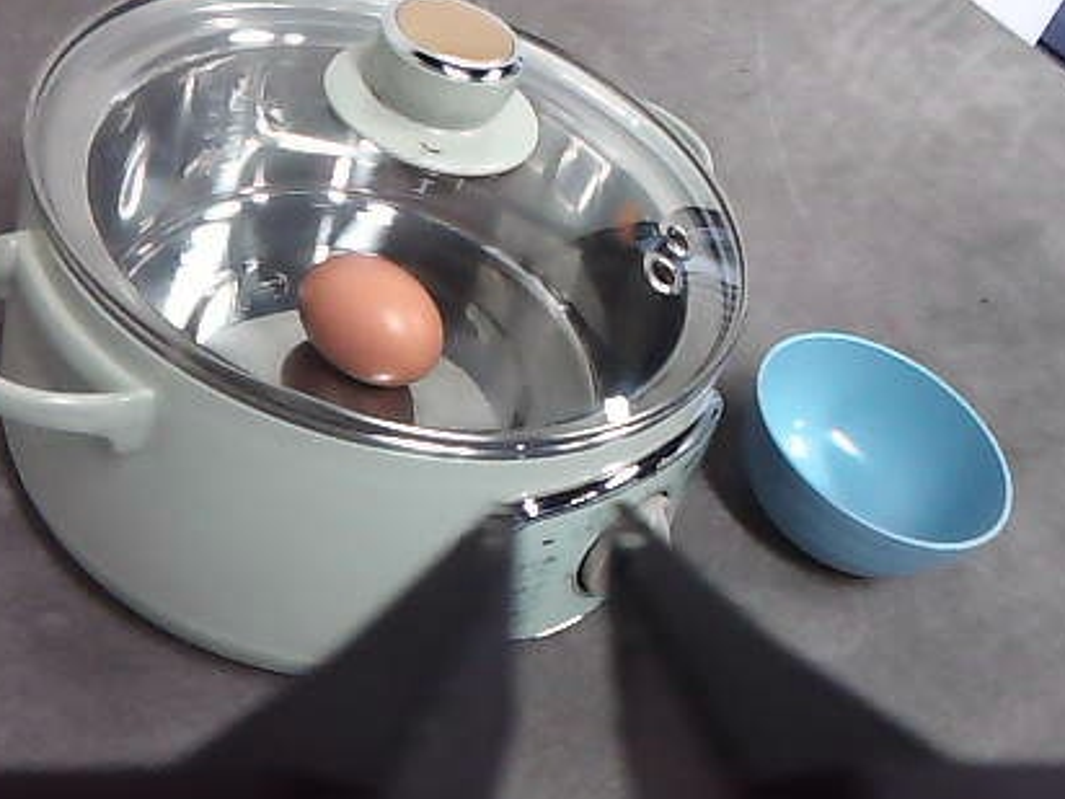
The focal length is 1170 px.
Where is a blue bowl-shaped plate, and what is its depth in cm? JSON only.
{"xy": [882, 456], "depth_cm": 54.2}
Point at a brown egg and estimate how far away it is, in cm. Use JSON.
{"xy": [370, 321], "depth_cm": 41.2}
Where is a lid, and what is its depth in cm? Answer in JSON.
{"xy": [569, 200], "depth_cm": 47.5}
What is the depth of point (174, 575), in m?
0.35
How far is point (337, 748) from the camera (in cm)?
8.0
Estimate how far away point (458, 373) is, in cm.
48.7
